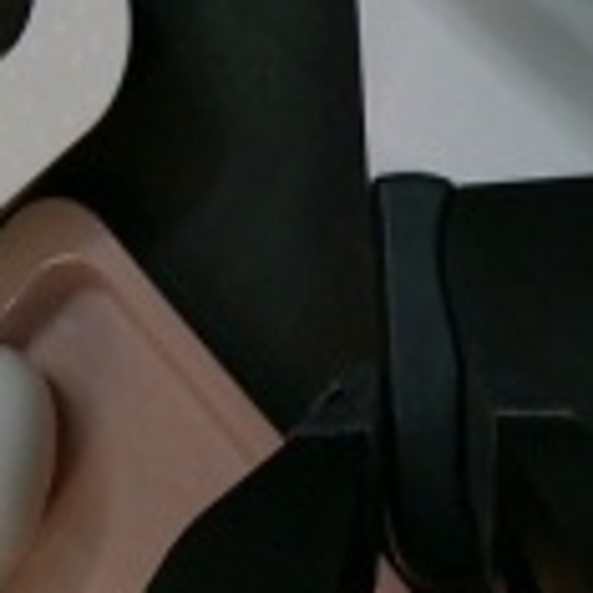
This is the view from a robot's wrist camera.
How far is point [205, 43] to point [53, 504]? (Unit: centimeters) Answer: roughly 10.3 centimeters
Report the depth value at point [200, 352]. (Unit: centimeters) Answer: Point [200, 352] sits about 20.6 centimeters away.
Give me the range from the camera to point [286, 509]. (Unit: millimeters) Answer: 93 millimeters.
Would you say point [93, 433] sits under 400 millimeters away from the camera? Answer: Yes
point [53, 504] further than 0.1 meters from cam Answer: Yes
